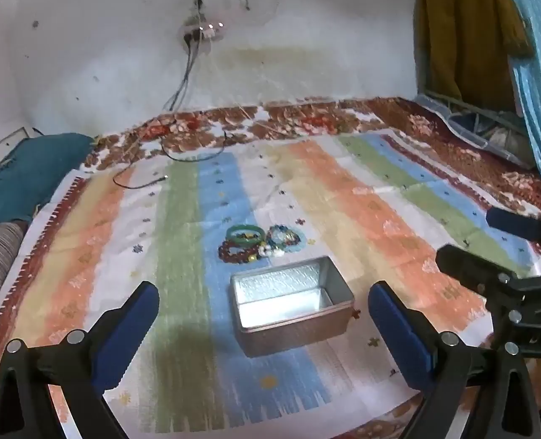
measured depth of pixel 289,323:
26.7 cm.
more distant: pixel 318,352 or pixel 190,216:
Pixel 190,216.
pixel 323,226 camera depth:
50.1 cm.
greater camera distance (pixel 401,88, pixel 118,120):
Pixel 401,88.
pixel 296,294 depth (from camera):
37.1 cm.
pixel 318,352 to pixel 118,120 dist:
115.7 cm.
